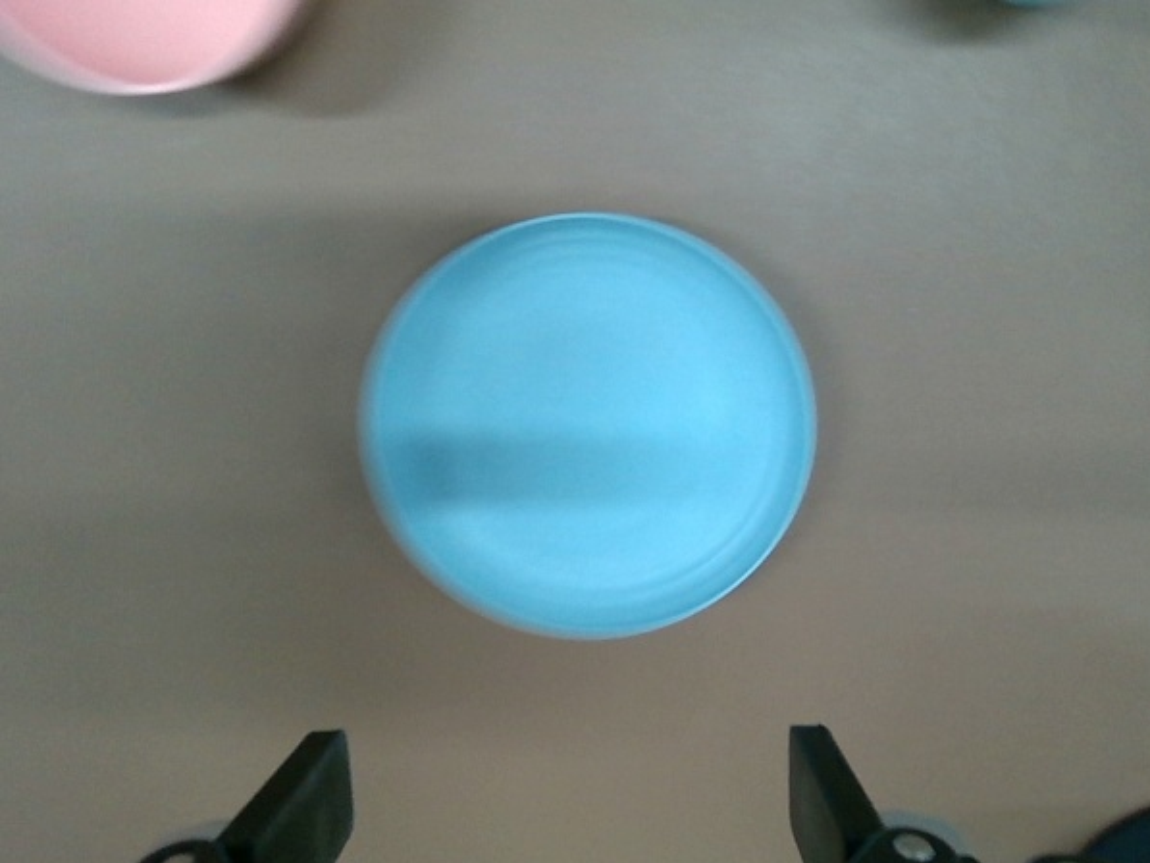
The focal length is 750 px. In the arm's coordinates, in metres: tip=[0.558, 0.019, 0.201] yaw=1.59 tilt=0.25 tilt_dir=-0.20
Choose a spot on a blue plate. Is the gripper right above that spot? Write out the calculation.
Blue plate: at (588, 403)
Where the gripper would land: (617, 437)
Offset right in the image ≈ -0.014 m
Offset up in the image ≈ 0.016 m
Image right, in the arm's axes = (cos(yaw), sin(yaw)) = (cos(1.59), sin(1.59)) = (-0.019, 1.000)
Image up, in the arm's axes = (-sin(yaw), cos(yaw)) = (-1.000, -0.019)
Move = offset right * image right + offset up * image up = -0.014 * (-0.019, 1.000) + 0.016 * (-1.000, -0.019) = (-0.016, -0.014) m
New position = tip + move = (0.558, 0.019) + (-0.016, -0.014) = (0.542, 0.005) m
Length of the move = sqrt((-0.016)^2 + (-0.014)^2) = 0.021 m
Lined up (within 0.02 m)? 0.021 >= 0.02, so no
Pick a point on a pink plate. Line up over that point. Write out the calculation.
Pink plate: at (104, 47)
Where the gripper would land: (617, 437)
Offset right in the image ≈ -0.201 m
Offset up in the image ≈ 0.167 m
Image right, in the arm's axes = (cos(yaw), sin(yaw)) = (cos(1.59), sin(1.59)) = (-0.019, 1.000)
Image up, in the arm's axes = (-sin(yaw), cos(yaw)) = (-1.000, -0.019)
Move = offset right * image right + offset up * image up = -0.201 * (-0.019, 1.000) + 0.167 * (-1.000, -0.019) = (-0.163, -0.204) m
New position = tip + move = (0.558, 0.019) + (-0.163, -0.204) = (0.395, -0.185) m
Length of the move = sqrt((-0.163)^2 + (-0.204)^2) = 0.261 m
Lined up before moving (within 0.02 m)? 0.261 >= 0.02, so no
